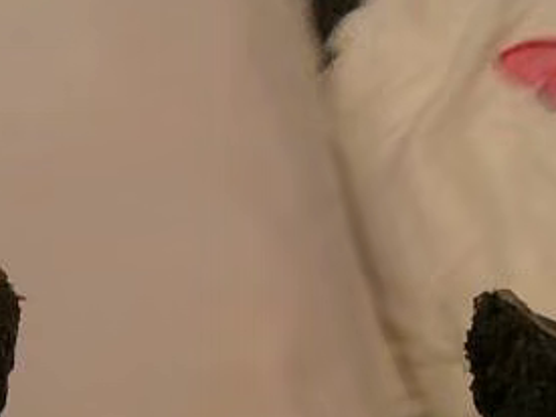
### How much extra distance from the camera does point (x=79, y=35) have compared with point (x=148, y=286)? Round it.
8 cm

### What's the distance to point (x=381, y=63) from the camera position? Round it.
57 cm

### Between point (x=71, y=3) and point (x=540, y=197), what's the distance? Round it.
29 cm

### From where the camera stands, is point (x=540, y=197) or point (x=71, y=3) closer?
point (x=71, y=3)

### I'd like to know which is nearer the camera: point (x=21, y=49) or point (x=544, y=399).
point (x=544, y=399)

